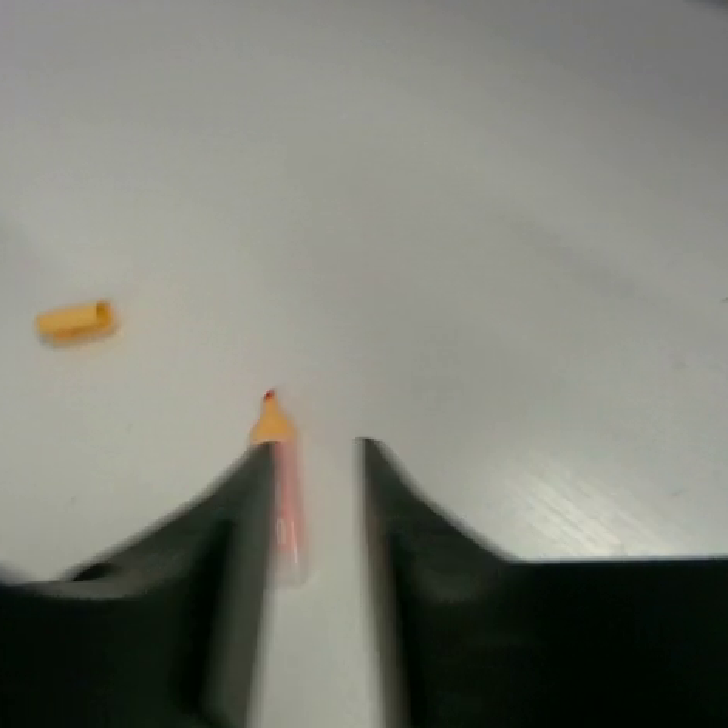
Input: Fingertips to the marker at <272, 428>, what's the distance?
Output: 184 mm.
